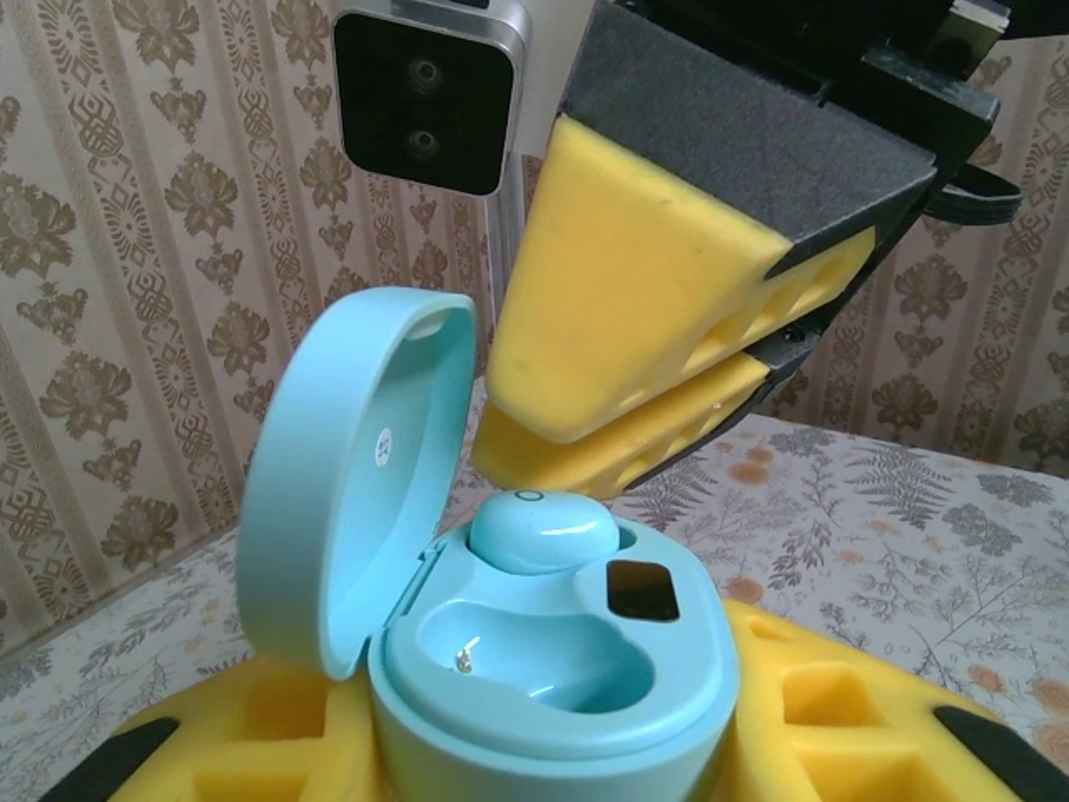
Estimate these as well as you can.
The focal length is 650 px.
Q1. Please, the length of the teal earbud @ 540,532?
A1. It's 2.0 cm long.

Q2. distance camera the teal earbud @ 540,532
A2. 8.5 cm or so.

